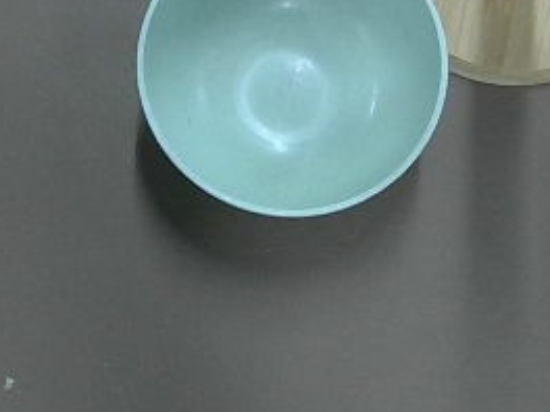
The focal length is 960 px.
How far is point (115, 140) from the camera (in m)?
0.466
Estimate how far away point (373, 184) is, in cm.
40.5
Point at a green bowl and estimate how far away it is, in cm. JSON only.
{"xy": [290, 55], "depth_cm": 45.8}
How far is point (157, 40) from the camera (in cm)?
42.4
